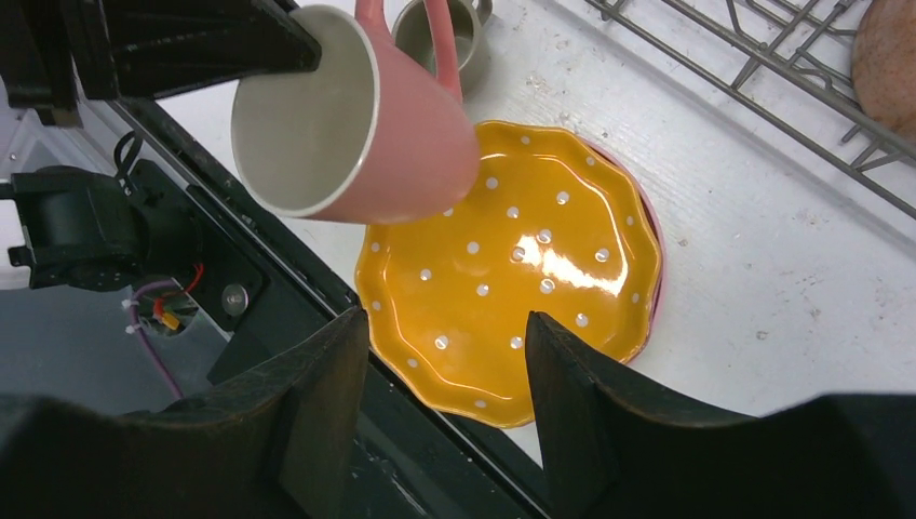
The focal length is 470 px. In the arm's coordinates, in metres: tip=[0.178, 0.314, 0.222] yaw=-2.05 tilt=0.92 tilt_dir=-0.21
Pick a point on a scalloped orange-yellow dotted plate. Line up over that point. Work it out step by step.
Scalloped orange-yellow dotted plate: at (542, 245)
Where the gripper would land: (533, 287)
Gap right in the image ≈ 0.006 m
Gap up in the image ≈ 0.028 m
Image right, in the arm's axes = (cos(yaw), sin(yaw)) = (cos(-2.05), sin(-2.05)) = (-0.461, -0.887)
Image up, in the arm's axes = (-sin(yaw), cos(yaw)) = (0.887, -0.461)
Move = gap right × image right + gap up × image up = 0.006 × (-0.461, -0.887) + 0.028 × (0.887, -0.461) = (0.022, -0.018) m
New position = tip + move = (0.178, 0.314) + (0.022, -0.018) = (0.200, 0.296) m
Distance to move = √(0.022² + (-0.018)²) = 0.028 m
Lined up already (within 0.02 m)? 0.028 ≥ 0.02, so no
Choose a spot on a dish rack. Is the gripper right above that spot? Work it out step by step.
Dish rack: at (793, 37)
Where the gripper would land: (533, 287)
Gap right in the image ≈ 0.162 m
Gap up in the image ≈ 0.164 m
Image right, in the arm's axes = (cos(yaw), sin(yaw)) = (cos(-2.05), sin(-2.05)) = (-0.461, -0.887)
Image up, in the arm's axes = (-sin(yaw), cos(yaw)) = (0.887, -0.461)
Move = gap right × image right + gap up × image up = 0.162 × (-0.461, -0.887) + 0.164 × (0.887, -0.461) = (0.071, -0.219) m
New position = tip + move = (0.178, 0.314) + (0.071, -0.219) = (0.249, 0.095) m
Distance to move = √(0.071² + (-0.219)²) = 0.230 m
Lined up (within 0.02 m)? 0.230 ≥ 0.02, so no
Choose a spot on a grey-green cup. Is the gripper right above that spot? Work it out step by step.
Grey-green cup: at (405, 29)
Where the gripper would land: (533, 287)
Gap right in the image ≈ -0.094 m
Gap up in the image ≈ 0.187 m
Image right, in the arm's axes = (cos(yaw), sin(yaw)) = (cos(-2.05), sin(-2.05)) = (-0.461, -0.887)
Image up, in the arm's axes = (-sin(yaw), cos(yaw)) = (0.887, -0.461)
Move = gap right × image right + gap up × image up = -0.094 × (-0.461, -0.887) + 0.187 × (0.887, -0.461) = (0.209, -0.003) m
New position = tip + move = (0.178, 0.314) + (0.209, -0.003) = (0.387, 0.311) m
Distance to move = √(0.209² + (-0.003)²) = 0.209 m
Lined up (within 0.02 m)? 0.209 ≥ 0.02, so no
